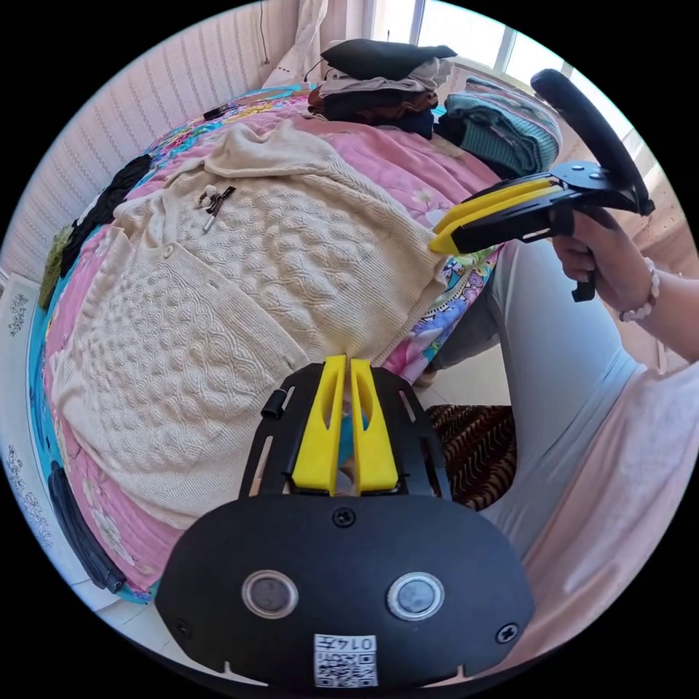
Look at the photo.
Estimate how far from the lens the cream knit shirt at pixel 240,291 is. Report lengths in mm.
It's about 185 mm away.
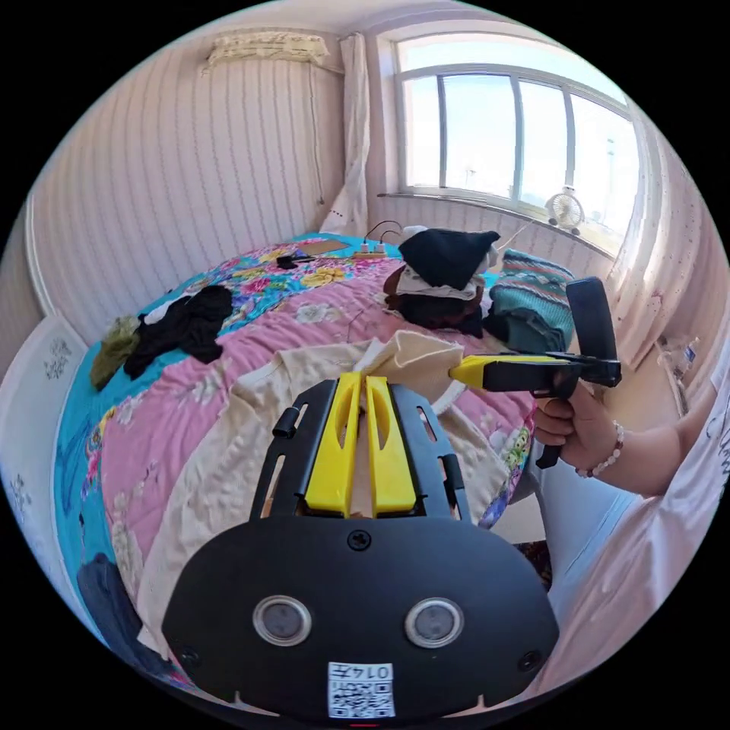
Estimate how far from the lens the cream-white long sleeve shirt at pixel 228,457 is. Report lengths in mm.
It's about 356 mm away.
